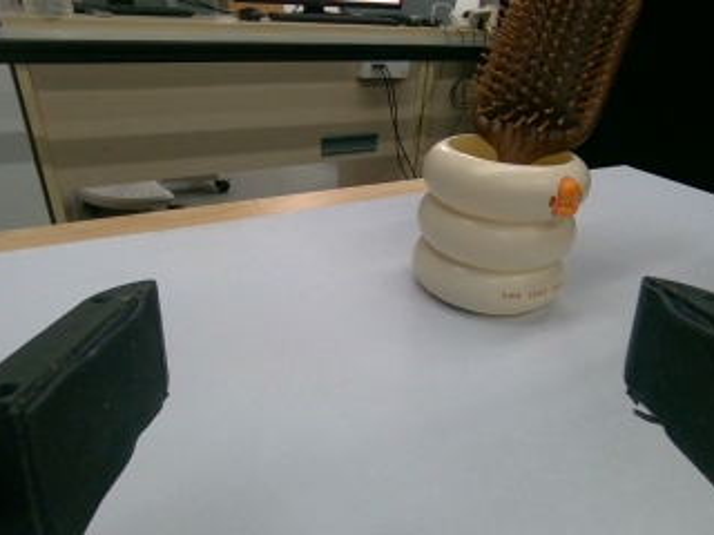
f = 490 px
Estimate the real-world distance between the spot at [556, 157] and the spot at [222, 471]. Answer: 268 millimetres.
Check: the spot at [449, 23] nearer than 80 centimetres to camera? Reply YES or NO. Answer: NO.
